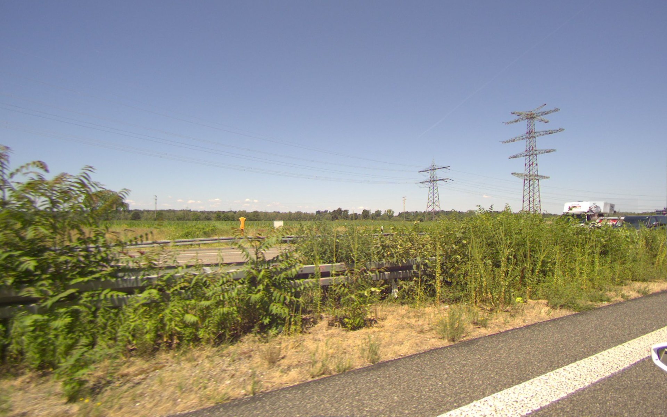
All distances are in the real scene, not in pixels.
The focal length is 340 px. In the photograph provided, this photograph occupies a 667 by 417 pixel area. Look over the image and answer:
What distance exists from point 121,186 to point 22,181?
950 millimetres

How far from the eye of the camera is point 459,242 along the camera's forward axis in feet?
21.3

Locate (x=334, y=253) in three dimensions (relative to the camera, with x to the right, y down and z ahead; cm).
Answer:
(-2, 62, 525)

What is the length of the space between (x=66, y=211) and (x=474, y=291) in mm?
5625

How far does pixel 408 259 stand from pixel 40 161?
504cm

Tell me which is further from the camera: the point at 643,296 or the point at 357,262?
the point at 643,296

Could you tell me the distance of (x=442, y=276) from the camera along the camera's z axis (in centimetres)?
592

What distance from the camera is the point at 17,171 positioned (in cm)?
309

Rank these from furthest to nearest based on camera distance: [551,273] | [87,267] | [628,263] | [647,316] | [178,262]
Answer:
[628,263] > [551,273] > [647,316] > [178,262] > [87,267]

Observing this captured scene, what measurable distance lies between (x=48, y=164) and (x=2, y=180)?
392mm

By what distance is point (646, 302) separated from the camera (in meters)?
5.95

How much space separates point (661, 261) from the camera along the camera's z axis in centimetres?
873

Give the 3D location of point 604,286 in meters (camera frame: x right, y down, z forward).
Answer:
(5.45, 1.47, 6.93)

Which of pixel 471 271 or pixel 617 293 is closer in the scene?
pixel 471 271

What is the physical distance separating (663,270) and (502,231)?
19.1 ft

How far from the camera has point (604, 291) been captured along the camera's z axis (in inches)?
259

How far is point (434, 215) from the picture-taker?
773cm

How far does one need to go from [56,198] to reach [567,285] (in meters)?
8.10

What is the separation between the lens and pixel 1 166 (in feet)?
10.7

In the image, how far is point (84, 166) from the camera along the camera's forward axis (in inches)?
134

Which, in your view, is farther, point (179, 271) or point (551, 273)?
point (551, 273)

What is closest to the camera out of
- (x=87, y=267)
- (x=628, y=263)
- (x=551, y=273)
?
(x=87, y=267)

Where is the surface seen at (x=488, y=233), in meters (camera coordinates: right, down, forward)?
(2.98, 0.41, 6.67)
